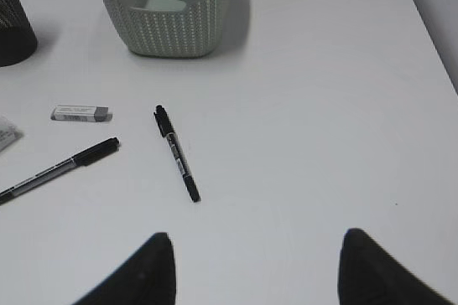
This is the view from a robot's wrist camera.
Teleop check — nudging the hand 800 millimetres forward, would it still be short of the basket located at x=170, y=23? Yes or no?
No.
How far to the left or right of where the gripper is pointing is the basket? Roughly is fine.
Left 96 millimetres.
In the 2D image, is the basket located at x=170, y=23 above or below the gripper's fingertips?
Above.
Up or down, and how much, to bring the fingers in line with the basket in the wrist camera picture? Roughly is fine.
Up 38 millimetres.
